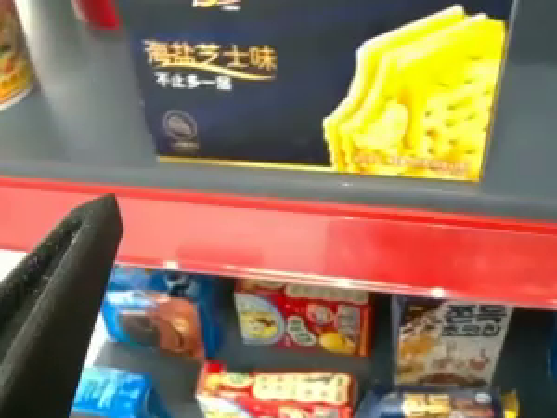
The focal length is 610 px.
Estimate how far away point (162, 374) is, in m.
0.654
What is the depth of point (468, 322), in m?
0.559
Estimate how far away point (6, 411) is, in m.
0.081
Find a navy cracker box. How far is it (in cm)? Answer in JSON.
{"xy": [318, 28], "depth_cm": 23.7}
